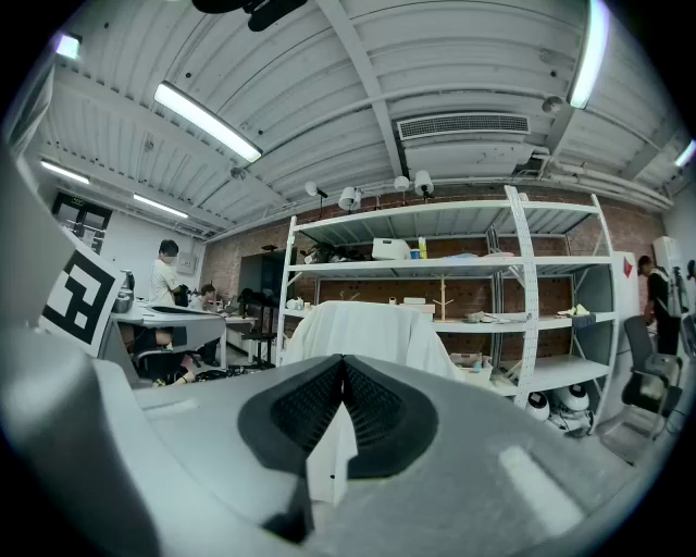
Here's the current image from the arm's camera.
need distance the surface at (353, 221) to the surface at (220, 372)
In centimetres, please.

244.5

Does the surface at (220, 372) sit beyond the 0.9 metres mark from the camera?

yes

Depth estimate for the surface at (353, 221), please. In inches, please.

55.5

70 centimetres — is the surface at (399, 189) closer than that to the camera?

no

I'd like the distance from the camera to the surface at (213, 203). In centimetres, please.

268.2

